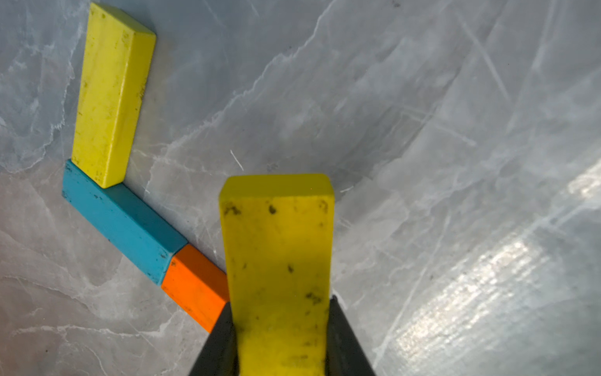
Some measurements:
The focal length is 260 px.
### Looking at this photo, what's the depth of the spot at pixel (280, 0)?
0.102 m

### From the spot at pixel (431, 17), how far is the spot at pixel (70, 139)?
0.222 m

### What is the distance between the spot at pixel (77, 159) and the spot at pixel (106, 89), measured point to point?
0.053 m

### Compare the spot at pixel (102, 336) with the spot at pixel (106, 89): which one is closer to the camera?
the spot at pixel (106, 89)

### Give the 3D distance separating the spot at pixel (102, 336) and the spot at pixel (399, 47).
0.311 m

